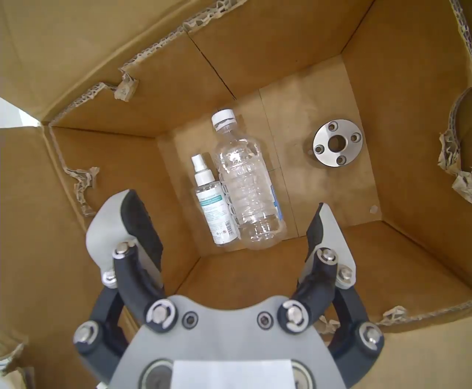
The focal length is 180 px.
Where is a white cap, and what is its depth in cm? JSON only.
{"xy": [225, 116], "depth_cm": 21.7}
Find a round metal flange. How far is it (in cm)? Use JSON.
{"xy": [338, 141], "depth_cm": 21.3}
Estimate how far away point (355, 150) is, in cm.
20.3
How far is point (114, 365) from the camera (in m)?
0.056
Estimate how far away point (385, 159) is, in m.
0.182
